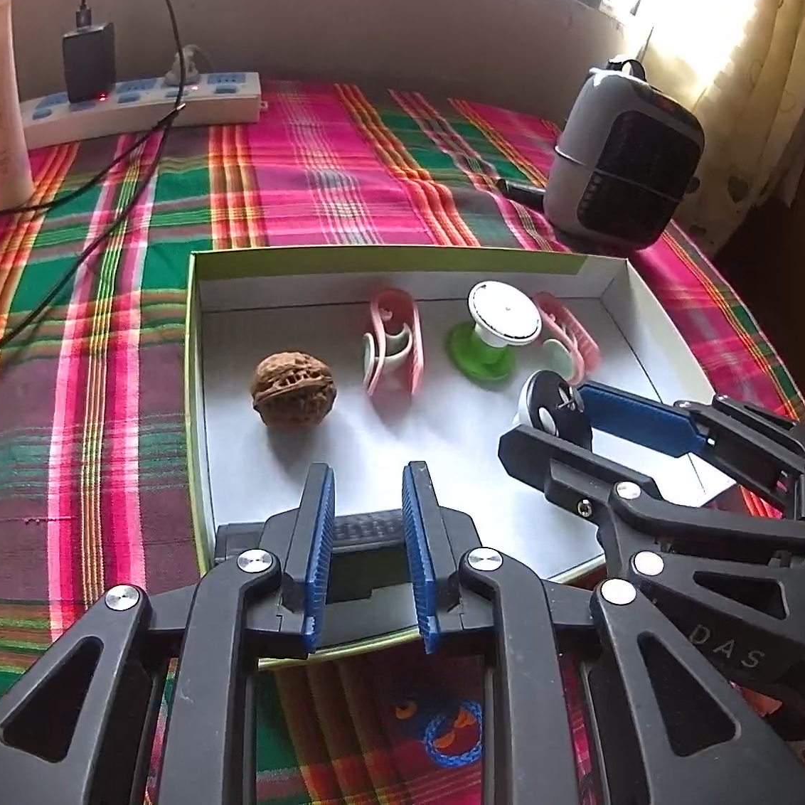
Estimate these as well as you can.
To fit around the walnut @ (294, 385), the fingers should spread 3.0 centimetres.
